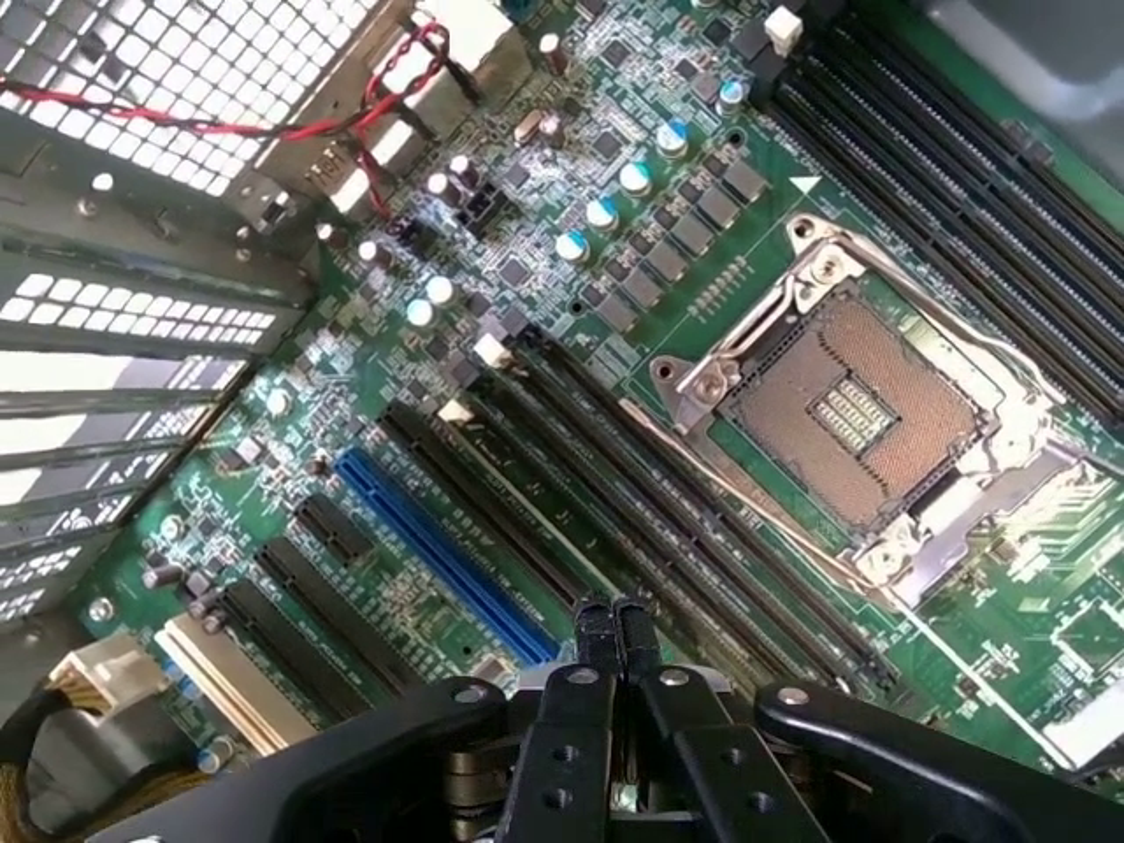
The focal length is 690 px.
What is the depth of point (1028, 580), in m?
0.193
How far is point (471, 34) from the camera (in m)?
0.179
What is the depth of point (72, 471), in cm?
19.0
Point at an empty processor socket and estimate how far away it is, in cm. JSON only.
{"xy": [850, 413], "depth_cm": 19.7}
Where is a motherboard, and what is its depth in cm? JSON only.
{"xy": [580, 266], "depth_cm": 20.7}
